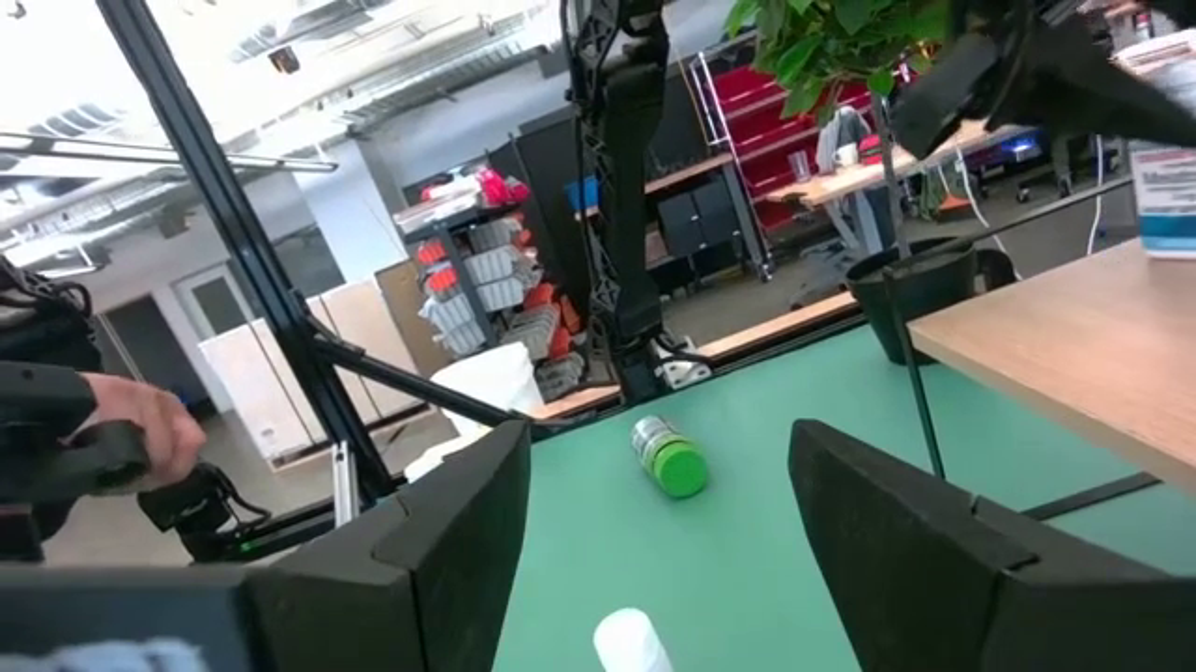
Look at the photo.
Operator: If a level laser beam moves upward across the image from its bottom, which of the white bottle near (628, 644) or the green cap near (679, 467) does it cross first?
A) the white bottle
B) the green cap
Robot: A
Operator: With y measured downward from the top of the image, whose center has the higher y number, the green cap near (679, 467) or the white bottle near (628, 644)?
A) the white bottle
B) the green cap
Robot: A
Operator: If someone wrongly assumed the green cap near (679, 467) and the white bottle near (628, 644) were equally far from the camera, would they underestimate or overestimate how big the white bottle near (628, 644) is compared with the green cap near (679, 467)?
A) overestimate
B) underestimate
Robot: A
